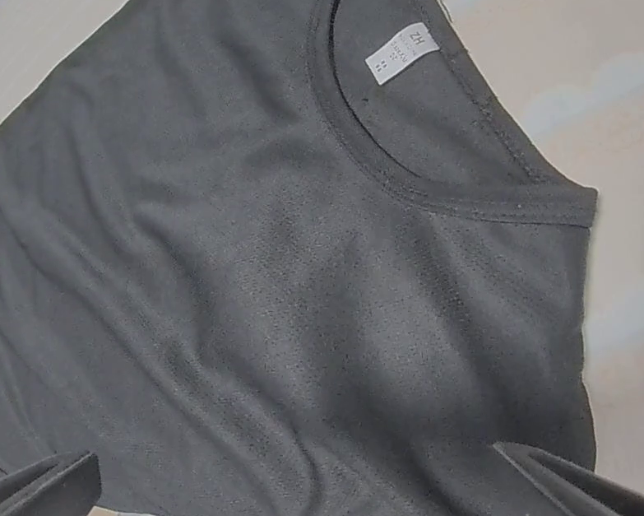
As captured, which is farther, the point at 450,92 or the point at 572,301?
the point at 450,92

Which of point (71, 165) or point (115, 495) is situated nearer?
point (115, 495)

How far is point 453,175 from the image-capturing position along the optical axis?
0.506ft

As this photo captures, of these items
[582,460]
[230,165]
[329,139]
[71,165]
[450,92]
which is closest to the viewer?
[582,460]

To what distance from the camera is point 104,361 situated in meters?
0.22

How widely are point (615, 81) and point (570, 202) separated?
0.168 ft

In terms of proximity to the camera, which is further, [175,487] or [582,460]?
[175,487]

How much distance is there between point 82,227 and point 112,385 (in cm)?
11.8

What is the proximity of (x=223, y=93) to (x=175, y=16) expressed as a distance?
114mm

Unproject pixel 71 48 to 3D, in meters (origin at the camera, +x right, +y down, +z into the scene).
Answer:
(-0.263, -0.224, 0.376)

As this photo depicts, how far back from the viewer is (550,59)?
0.14 meters

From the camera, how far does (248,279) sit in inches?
7.33

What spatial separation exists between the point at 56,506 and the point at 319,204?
0.465ft

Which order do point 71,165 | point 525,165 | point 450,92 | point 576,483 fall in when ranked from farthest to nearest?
point 71,165 > point 450,92 > point 525,165 > point 576,483

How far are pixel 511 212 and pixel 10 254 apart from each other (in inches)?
15.52

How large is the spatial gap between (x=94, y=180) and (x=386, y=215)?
0.22 metres

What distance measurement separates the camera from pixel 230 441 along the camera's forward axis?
0.17m

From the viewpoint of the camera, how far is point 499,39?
15.7 cm

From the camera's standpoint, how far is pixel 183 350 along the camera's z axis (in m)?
0.19

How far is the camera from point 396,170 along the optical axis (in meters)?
0.17

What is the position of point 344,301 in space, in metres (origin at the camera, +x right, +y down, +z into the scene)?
(0.009, 0.017, 0.162)

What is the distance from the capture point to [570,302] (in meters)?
0.13

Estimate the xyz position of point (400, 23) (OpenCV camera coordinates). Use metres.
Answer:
(0.038, -0.108, 0.182)
